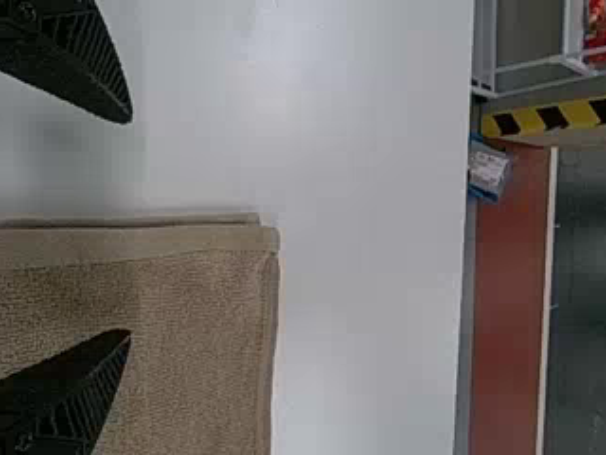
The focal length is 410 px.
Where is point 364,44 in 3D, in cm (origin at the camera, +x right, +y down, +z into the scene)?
(4.4, -13.3, 29.7)

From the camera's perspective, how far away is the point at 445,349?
1.269ft

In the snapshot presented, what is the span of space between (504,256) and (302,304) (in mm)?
2222

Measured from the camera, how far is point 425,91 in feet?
1.124

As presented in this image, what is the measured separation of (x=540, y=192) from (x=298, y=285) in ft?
8.606

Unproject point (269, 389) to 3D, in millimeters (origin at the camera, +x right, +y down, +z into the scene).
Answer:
(-20, 99, 250)

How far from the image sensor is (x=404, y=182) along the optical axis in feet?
1.096

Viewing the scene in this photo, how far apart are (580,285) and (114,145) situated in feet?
11.542

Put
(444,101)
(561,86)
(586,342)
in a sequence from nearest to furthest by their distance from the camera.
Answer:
(444,101), (561,86), (586,342)

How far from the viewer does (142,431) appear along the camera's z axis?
0.670ft

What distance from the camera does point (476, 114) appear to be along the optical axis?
6.237 feet

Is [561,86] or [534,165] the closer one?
[561,86]

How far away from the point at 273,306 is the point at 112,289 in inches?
3.64

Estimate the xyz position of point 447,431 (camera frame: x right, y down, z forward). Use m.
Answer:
(0.140, 0.197, 0.398)

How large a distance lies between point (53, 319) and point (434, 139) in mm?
307

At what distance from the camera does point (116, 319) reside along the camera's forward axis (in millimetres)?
192

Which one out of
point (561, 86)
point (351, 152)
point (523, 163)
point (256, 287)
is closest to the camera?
point (256, 287)

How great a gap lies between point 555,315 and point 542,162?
1043 millimetres

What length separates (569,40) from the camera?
4.394ft

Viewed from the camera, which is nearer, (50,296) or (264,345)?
(50,296)

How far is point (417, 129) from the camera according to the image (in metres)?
0.339

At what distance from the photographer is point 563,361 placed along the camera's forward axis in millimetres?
2863

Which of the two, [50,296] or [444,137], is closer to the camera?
[50,296]
